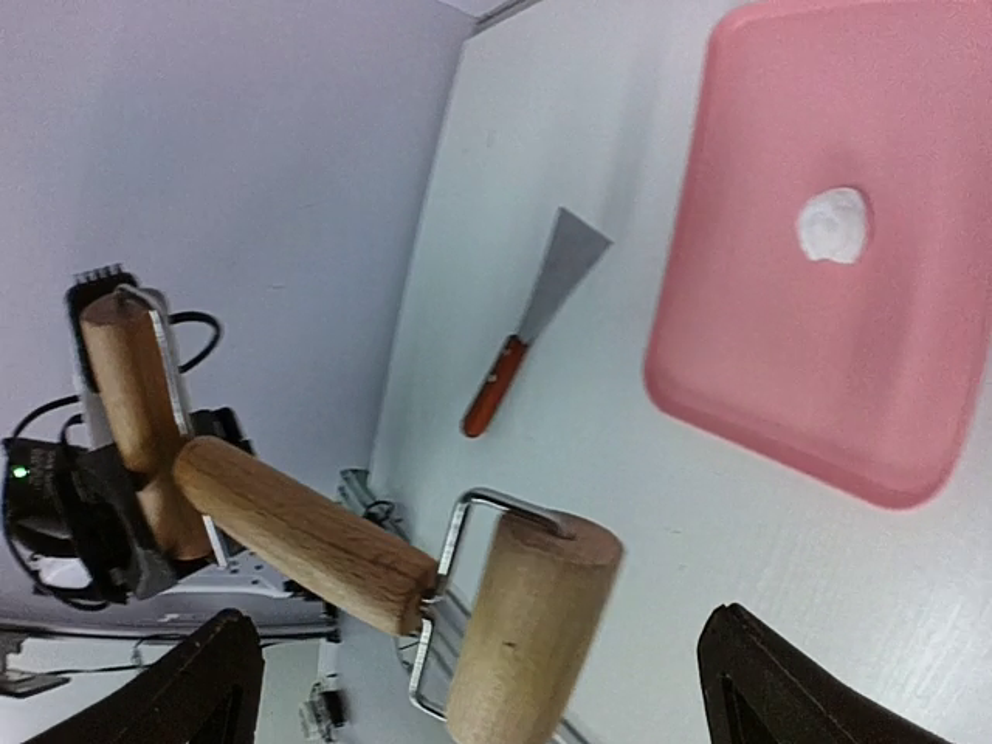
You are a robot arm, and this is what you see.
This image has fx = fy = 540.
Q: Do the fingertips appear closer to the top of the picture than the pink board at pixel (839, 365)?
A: No.
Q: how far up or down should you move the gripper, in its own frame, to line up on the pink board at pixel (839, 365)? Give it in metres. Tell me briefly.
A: It's 0.020 metres down in the gripper's frame.
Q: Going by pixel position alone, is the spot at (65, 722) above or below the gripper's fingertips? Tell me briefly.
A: In the image, the spot at (65, 722) is below the gripper's fingertips.
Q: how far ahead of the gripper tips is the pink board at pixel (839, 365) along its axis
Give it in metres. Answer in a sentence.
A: Along where the gripper points, the separation between its tips and the pink board at pixel (839, 365) is 0.165 metres.
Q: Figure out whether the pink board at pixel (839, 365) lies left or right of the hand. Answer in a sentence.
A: To bring the tool in line with the pink board at pixel (839, 365), nudge it right.
